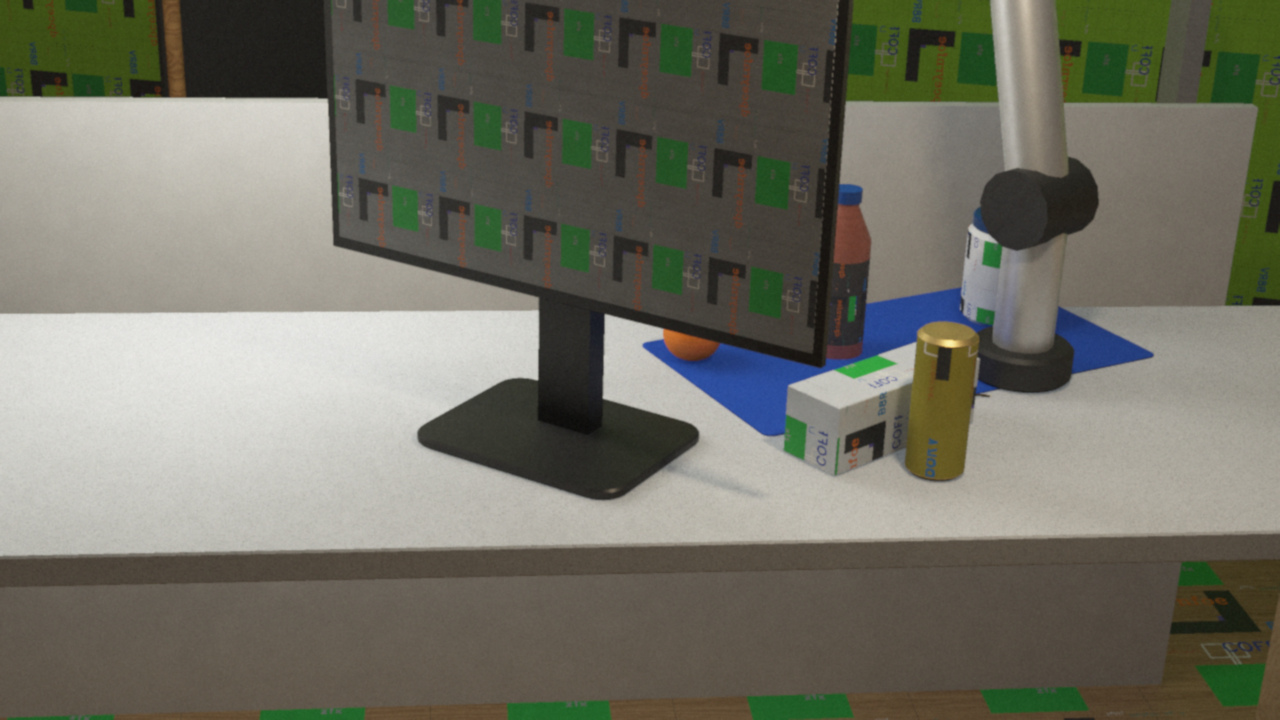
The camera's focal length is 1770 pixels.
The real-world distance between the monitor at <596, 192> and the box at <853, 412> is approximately 1.0 ft.
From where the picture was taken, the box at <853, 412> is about 5.1 ft away.
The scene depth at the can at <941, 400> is 5.0 ft.
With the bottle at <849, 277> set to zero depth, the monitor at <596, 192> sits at -0.9 ft.
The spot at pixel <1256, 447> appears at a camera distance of 5.4 ft.
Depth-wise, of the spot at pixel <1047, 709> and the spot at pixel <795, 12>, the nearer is the spot at pixel <795, 12>.
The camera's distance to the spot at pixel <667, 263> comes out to 4.9 ft.
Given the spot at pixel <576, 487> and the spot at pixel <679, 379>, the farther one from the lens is the spot at pixel <679, 379>.
